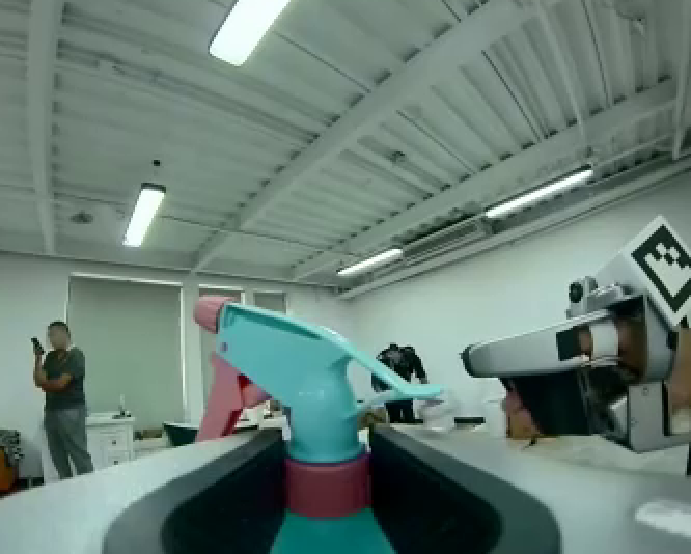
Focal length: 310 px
Figure out whether the surface at (299, 306) or the surface at (262, 133) is nearer the camera. surface at (262, 133)
Based on this photo, what's the distance between the surface at (496, 50) and the surface at (333, 289) (m)? 5.01
Any idea how far the surface at (445, 411) is from the surface at (299, 306) (m)? 3.02
